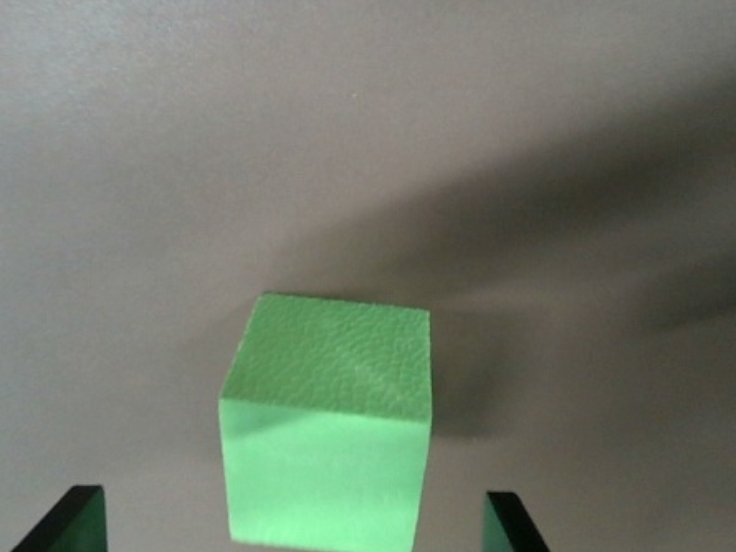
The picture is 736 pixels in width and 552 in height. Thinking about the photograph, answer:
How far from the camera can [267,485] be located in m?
0.195

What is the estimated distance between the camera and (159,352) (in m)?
0.246

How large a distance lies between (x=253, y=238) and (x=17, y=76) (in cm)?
9.1

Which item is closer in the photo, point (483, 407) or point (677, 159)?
point (677, 159)

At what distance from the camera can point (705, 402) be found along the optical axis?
0.792 ft

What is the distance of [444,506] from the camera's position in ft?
0.902

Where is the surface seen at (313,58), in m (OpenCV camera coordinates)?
(-0.016, -0.065, 0.191)

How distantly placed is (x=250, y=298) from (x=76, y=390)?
9.1 centimetres

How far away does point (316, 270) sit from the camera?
0.739 ft

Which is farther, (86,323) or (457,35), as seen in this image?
(86,323)

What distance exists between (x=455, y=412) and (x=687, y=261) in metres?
0.098

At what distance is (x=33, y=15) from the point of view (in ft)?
0.621

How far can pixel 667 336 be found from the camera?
0.751ft

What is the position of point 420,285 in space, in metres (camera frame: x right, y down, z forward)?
(0.018, 0.003, 0.225)

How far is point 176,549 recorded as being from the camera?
0.301 meters

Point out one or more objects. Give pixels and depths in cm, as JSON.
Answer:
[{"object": "green block", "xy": [328, 422], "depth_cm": 18.3}]

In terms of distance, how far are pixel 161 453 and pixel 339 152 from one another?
15.6 cm

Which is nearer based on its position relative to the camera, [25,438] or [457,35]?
[457,35]
